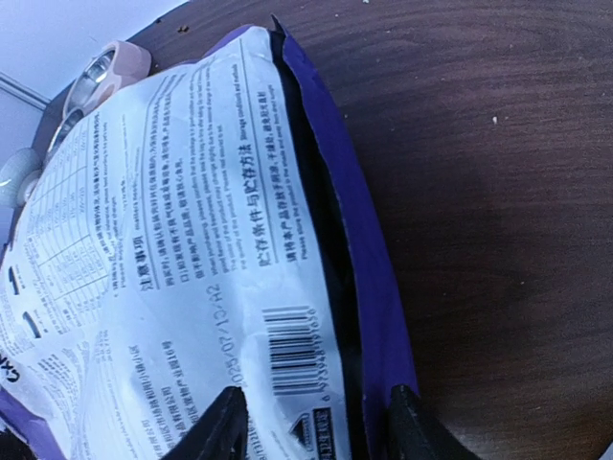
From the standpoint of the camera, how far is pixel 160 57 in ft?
1.208

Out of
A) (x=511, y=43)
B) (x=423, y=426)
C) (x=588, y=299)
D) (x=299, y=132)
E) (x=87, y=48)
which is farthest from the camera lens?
(x=87, y=48)

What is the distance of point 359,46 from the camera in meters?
0.240

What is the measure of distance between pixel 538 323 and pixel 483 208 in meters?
0.076

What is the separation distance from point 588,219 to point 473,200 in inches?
3.05

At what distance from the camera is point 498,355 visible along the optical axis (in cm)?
15.2

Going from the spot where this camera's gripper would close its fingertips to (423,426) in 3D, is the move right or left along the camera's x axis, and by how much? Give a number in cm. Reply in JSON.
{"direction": "right", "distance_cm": 2.4}

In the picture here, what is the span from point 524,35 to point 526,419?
26.8cm

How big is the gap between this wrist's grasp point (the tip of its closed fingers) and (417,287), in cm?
10.8

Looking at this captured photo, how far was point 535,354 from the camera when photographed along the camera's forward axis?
0.143 metres

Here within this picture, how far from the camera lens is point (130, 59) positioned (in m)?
0.344

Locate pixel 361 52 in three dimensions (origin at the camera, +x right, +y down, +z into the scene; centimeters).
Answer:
(4.1, -14.4, 23.8)

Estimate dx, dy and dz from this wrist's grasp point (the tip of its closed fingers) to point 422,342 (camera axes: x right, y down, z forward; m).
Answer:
(0.062, 0.011, 0.079)

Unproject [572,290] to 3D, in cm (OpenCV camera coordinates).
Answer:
(15.0, 3.6, 14.2)

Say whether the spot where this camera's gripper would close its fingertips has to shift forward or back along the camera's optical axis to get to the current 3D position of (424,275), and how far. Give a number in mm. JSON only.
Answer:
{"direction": "forward", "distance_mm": 88}

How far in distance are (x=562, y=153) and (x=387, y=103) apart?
0.417 feet

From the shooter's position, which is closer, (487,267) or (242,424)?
(242,424)

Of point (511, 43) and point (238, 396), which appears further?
point (511, 43)

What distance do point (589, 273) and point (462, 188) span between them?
0.097 metres

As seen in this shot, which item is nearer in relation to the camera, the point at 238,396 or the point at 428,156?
the point at 238,396

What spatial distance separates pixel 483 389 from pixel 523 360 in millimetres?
28

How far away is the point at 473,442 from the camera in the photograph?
5.62 inches

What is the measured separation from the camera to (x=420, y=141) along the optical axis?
0.201 m

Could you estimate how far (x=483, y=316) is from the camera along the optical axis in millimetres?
161

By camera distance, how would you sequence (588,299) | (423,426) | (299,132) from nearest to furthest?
(423,426) → (299,132) → (588,299)

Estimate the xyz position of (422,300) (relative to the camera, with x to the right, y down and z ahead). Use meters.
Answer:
(0.064, 0.042, 0.177)

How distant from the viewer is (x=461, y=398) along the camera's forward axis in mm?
154
